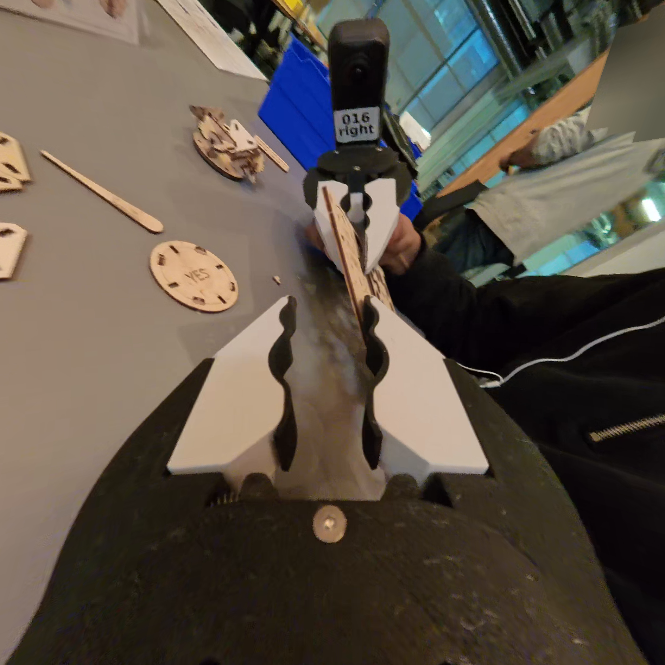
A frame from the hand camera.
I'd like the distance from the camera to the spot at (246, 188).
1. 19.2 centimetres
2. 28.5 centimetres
2

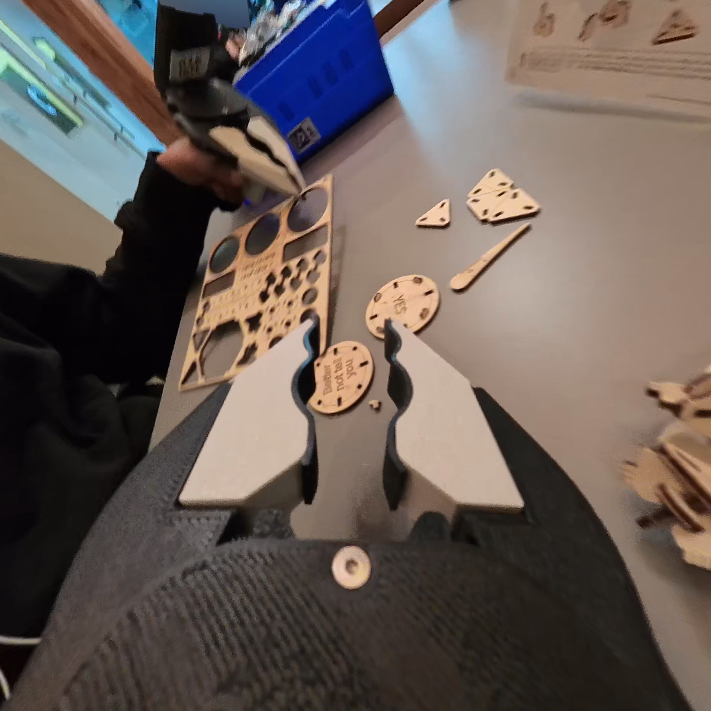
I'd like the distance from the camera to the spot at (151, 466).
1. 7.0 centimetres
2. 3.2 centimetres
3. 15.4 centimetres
1

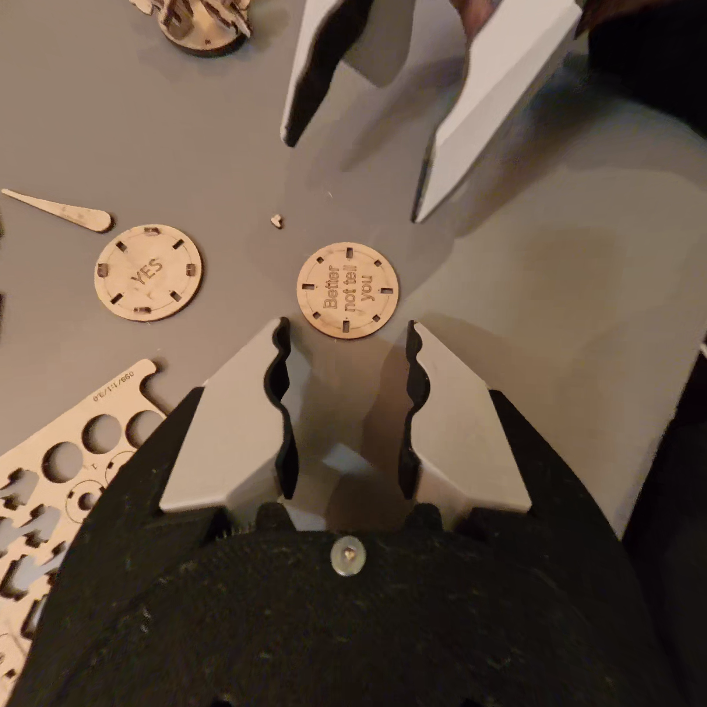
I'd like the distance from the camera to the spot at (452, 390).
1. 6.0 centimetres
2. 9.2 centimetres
2

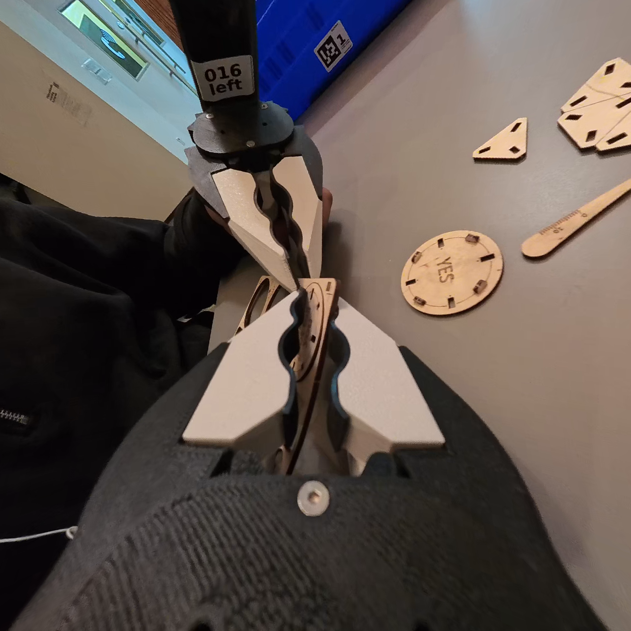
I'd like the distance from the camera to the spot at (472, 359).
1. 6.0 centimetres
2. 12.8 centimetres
2

